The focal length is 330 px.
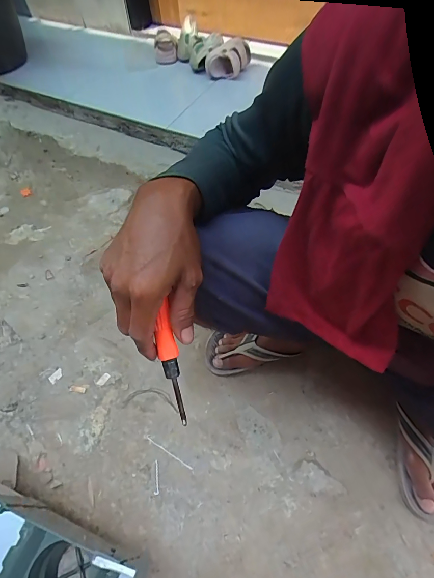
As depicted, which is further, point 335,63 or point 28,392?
point 28,392

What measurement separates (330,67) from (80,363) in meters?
0.658

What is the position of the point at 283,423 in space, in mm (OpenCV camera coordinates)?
(125, 254, 630)

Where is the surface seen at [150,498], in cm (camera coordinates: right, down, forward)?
(-11.2, 35.4, 56.3)

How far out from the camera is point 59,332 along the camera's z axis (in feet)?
2.392

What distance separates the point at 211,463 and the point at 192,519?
87 mm

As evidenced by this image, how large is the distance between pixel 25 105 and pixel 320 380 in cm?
140.0

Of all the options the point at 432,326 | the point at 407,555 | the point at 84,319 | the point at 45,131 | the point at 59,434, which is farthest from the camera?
the point at 45,131

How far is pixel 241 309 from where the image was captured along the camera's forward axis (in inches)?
15.19

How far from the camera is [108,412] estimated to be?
63.3 cm

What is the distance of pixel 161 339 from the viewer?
319mm

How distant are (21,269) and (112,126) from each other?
567 millimetres

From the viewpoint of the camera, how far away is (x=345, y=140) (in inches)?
10.07

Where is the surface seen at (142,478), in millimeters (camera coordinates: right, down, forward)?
(-129, 327, 576)

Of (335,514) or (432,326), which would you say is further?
(335,514)

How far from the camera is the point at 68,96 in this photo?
1099 millimetres

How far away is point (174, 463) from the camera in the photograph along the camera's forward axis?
0.589 meters

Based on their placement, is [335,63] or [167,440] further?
[167,440]

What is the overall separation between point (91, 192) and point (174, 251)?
780mm

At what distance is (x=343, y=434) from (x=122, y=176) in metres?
0.858

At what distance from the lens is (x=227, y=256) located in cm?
36.1

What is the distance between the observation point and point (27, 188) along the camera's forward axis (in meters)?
1.000

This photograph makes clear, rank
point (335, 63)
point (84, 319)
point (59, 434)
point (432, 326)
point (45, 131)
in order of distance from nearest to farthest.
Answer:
1. point (335, 63)
2. point (432, 326)
3. point (59, 434)
4. point (84, 319)
5. point (45, 131)
